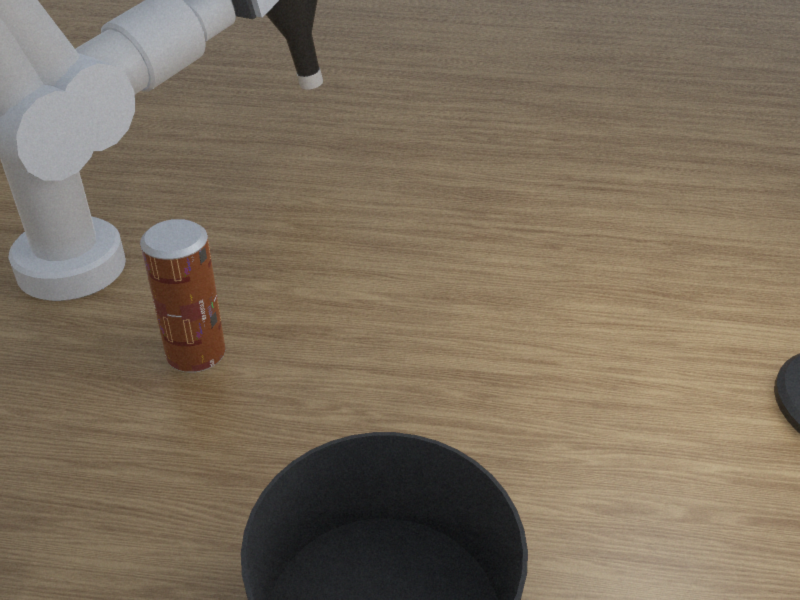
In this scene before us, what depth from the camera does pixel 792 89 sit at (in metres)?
1.20

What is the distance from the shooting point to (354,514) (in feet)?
1.93

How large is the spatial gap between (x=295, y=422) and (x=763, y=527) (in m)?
0.38

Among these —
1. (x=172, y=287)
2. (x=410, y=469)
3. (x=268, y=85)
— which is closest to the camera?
(x=410, y=469)

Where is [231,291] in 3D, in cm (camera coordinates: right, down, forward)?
(-16.9, -0.9, 80.2)

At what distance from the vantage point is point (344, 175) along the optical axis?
97.8 centimetres

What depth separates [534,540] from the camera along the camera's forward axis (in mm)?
588

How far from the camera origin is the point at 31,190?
2.379 feet

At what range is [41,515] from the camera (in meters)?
0.59

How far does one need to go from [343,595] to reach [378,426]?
0.16 metres

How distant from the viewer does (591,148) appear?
1.04 meters

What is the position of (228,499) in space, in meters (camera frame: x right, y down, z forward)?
(-0.131, 0.152, 0.610)

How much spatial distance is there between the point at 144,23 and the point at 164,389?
34.8 centimetres

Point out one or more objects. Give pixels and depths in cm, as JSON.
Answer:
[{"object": "can", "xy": [184, 294], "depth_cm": 65.2}]

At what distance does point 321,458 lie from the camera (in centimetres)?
53.4

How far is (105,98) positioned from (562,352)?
47.9 cm

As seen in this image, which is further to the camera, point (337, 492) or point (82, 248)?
point (82, 248)

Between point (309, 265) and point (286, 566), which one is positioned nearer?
point (286, 566)
